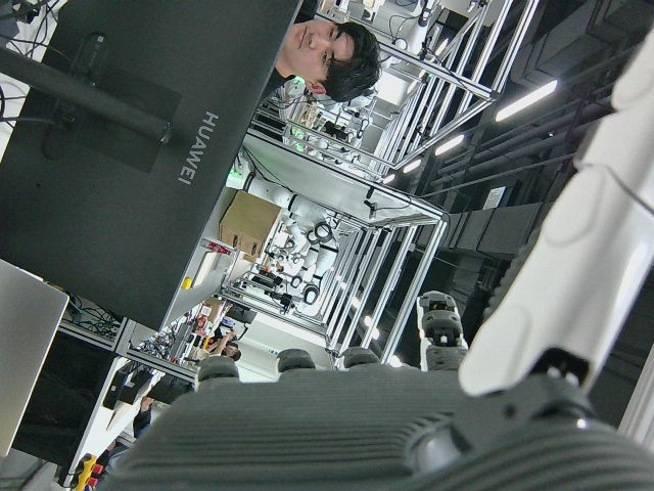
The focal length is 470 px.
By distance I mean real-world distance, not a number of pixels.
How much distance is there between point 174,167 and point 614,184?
683mm

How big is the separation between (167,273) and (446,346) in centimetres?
58.6

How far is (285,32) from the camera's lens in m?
0.682

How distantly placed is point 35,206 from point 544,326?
2.659 feet

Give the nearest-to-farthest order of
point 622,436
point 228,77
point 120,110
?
1. point 622,436
2. point 120,110
3. point 228,77

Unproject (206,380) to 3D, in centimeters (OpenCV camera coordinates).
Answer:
(-4.6, 5.0, 17.9)

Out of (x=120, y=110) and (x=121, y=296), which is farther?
(x=121, y=296)

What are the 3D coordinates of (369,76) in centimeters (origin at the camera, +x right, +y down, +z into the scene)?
(10.2, -43.0, 117.9)

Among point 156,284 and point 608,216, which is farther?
point 156,284

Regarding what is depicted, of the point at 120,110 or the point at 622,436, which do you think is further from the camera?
the point at 120,110

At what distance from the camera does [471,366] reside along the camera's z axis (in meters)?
0.087

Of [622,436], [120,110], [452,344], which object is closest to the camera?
[622,436]

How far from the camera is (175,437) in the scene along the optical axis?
8.2cm

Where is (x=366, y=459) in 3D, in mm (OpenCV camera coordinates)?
(6, 34, 77)

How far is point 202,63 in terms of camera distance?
68.5cm

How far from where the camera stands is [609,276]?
7.9 cm

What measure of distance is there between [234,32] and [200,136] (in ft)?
0.515

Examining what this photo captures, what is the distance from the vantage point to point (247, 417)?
0.284 feet

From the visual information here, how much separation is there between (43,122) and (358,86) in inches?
28.88

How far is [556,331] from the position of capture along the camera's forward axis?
79mm

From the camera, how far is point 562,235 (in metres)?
0.085

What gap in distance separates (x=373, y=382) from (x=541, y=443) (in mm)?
36

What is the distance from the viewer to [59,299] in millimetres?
860
